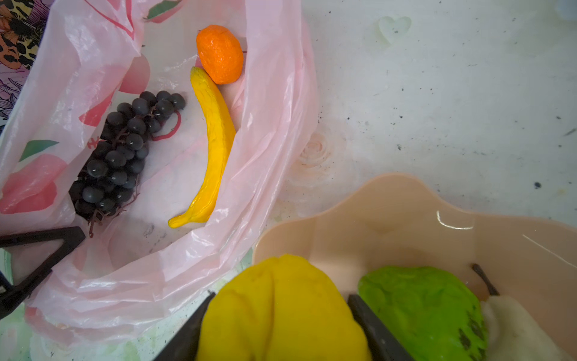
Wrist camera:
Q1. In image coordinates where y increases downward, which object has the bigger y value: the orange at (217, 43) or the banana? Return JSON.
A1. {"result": "the banana"}

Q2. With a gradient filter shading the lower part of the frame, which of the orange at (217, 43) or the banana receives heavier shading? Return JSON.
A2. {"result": "the banana"}

